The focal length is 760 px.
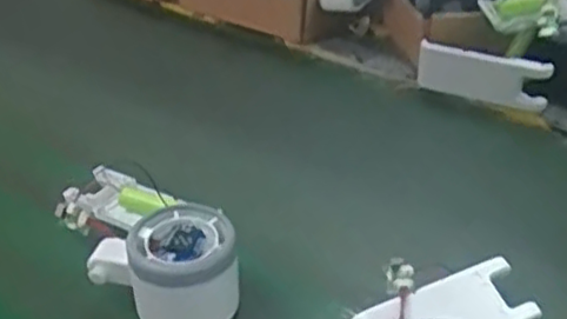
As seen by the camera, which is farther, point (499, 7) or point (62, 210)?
point (499, 7)

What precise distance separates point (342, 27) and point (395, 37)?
5.7 cm

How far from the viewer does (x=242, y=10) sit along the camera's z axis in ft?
2.420

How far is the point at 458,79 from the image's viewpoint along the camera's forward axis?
62.1cm

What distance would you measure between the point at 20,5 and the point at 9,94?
109 mm

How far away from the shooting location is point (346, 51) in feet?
2.292

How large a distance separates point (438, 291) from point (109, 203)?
0.229 m

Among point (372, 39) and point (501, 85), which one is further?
point (372, 39)

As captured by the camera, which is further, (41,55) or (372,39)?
(41,55)

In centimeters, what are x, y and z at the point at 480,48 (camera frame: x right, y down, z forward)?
(16.1, -9.1, 62.8)

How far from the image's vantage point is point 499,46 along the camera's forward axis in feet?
2.048

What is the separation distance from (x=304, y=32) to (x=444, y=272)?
1.120 feet

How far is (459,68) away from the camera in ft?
2.030

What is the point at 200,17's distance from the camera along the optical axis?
0.773 m

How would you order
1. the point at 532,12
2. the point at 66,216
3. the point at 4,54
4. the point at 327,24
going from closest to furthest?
the point at 66,216, the point at 532,12, the point at 327,24, the point at 4,54

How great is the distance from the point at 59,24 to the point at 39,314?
0.572m

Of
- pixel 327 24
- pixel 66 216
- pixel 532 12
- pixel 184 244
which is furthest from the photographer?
pixel 327 24

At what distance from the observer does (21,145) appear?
2.939 feet

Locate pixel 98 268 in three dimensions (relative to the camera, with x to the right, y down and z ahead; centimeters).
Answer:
(-10.4, 6.1, 42.5)

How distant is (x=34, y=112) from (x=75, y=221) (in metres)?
0.474

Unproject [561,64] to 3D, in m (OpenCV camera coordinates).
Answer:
(0.215, -0.074, 0.595)

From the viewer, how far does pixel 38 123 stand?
2.960ft

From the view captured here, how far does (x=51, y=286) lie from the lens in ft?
1.419
